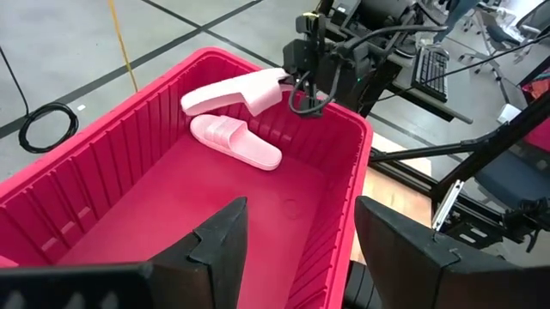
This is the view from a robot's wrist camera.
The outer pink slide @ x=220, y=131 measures 9.6 cm across.
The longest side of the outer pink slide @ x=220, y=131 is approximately 23.8 cm.
